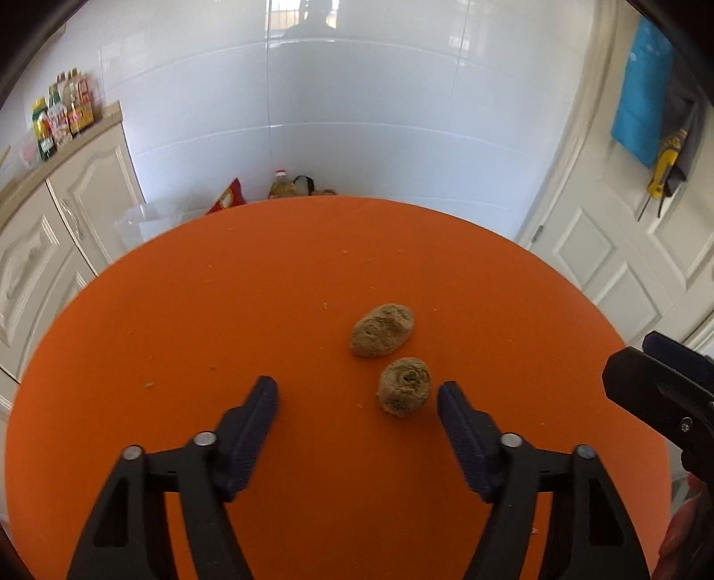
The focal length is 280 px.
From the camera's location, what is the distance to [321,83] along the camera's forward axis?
56.5 cm

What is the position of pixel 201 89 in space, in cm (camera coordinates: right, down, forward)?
(-42.1, -57.8, 51.5)

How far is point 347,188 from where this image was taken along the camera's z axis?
33.96 inches

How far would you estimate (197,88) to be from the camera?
0.506 meters

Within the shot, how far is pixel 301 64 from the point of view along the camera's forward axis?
0.513 m

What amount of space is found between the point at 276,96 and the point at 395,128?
0.349 m

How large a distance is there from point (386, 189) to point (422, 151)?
18.1 cm

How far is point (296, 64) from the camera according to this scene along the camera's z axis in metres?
0.512

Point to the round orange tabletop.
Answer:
[268, 290]

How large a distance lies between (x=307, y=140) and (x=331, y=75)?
0.712 ft

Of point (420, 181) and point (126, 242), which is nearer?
point (126, 242)

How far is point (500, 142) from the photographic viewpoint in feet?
2.329

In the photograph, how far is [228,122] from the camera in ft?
2.035

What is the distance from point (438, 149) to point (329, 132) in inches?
13.27

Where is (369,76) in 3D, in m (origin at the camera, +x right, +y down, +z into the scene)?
(0.040, -0.584, 0.554)

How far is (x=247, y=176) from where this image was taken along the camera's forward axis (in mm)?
787

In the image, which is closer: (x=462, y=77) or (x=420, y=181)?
(x=462, y=77)
